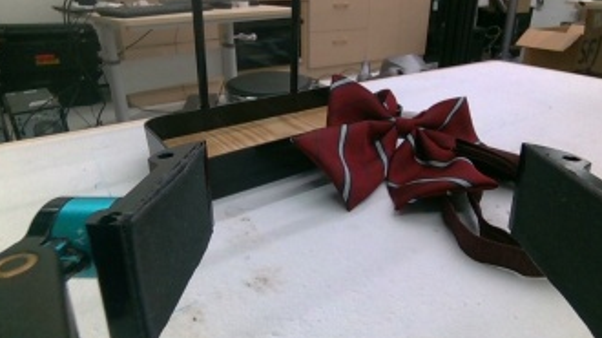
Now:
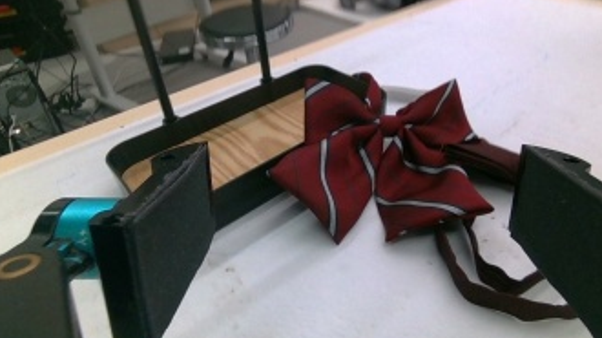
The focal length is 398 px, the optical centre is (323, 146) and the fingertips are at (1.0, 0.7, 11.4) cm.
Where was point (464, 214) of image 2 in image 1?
[470, 187]
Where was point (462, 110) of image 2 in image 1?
[471, 124]
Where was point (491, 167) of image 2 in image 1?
[496, 161]
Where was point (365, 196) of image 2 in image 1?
[378, 179]
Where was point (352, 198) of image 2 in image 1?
[366, 177]
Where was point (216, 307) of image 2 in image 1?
[229, 243]
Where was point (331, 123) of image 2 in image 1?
[351, 114]
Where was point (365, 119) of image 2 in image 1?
[382, 116]
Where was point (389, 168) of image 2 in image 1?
[401, 161]
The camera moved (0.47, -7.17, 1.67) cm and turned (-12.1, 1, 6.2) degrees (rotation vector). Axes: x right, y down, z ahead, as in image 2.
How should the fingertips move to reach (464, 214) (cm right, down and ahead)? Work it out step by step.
Match in image 1: (470, 187)
Lens distortion: small
Without the rotation = (470, 187) rotated by (12.1, -1, -6.2) degrees = (462, 87)
Shift in y = 87 - 214 = -127 px
Pixels from centre = 87 - 146 = -59 px
Depth = (focal length * move down - pixels from centre * move ahead) / shift = (398 * (-7.17) - (-59) * 1.67) / (-127) = (-2853.66 - (-98.53)) / (-127) = -2755.13 / (-127) = 21.7 cm
Right of the camera = (x - centre x) * depth / focal length = (464 - 323) * 21.7 / 398 = 7.7 cm
Down from the camera = (y - centre y) * depth / focal length = (214 - 146) * 21.7 / 398 = 3.7 cm
From the fingertips = (right, down, depth) - fingertips = (7.7, 3.7, 21.7) - (1.0, 0.7, 11.4) = (6.7, 3.0, 10.3) cm
Would closing now pinch that exact spot? no
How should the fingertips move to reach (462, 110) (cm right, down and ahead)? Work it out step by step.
Match in image 1: (471, 124)
Lens distortion: small
Without the rotation = (471, 124) rotated by (12.1, -1, -6.2) degrees = (461, 22)
Shift in y = 22 - 110 = -88 px
Pixels from centre = 22 - 146 = -124 px
Depth = (focal length * move down - pixels from centre * move ahead) / shift = (398 * (-7.17) - (-124) * 1.67) / (-88) = (-2853.66 - (-207.08)) / (-88) = -2646.58 / (-88) = 30.1 cm
Right of the camera = (x - centre x) * depth / focal length = (462 - 323) * 30.1 / 398 = 10.5 cm
Down from the camera = (y - centre y) * depth / focal length = (110 - 146) * 30.1 / 398 = -2.7 cm
From the fingertips = (right, down, depth) - fingertips = (10.5, -2.7, 30.1) - (1.0, 0.7, 11.4) = (9.5, -3.4, 18.7) cm
Would closing now pinch that exact spot? no
